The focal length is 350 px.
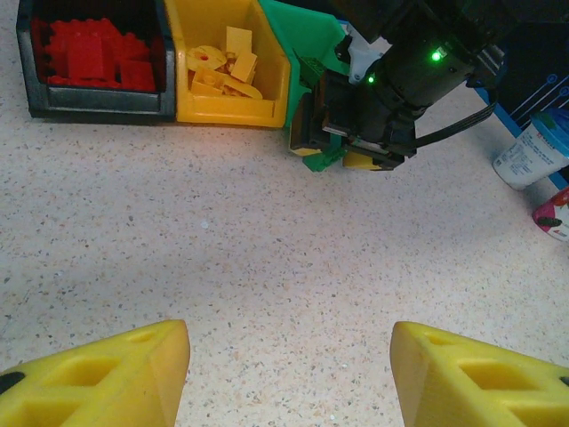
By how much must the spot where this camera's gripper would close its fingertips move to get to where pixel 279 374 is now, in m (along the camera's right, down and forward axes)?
(-0.005, 0.092, 0.178)

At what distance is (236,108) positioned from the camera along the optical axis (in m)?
0.368

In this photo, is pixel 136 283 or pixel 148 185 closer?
pixel 136 283

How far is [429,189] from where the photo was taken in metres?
0.478

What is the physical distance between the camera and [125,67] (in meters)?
0.360

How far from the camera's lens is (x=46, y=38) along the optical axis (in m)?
0.338

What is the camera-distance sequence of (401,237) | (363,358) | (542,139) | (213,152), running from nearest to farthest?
(363,358)
(213,152)
(401,237)
(542,139)

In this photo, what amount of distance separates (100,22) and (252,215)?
0.284m

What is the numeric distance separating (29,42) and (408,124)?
1.062 feet

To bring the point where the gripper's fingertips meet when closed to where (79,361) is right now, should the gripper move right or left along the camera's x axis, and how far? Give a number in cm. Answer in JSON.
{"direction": "left", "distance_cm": 4.3}

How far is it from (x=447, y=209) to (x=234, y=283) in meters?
0.319

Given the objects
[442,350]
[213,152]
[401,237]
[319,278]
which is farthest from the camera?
[401,237]

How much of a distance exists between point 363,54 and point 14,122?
33.1cm

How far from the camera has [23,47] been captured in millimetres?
276

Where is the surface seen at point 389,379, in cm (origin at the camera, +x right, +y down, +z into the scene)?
(9.2, 14.5, 30.0)

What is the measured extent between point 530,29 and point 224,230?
0.779 metres

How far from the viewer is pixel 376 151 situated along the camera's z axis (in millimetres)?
331

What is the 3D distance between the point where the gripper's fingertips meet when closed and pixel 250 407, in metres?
0.192

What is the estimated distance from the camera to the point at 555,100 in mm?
673

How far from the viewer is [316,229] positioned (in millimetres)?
366

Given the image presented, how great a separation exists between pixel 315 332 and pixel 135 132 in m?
0.263

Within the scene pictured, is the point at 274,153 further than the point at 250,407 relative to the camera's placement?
Yes

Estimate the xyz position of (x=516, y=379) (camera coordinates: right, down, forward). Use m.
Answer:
(0.044, 0.032, 0.065)

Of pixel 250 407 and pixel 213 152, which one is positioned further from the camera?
pixel 213 152

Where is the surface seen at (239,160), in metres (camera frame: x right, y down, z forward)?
(-0.049, -0.058, 0.381)

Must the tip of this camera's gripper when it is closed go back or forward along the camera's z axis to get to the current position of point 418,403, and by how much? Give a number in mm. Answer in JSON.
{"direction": "back", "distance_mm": 18}

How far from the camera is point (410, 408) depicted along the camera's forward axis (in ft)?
0.263
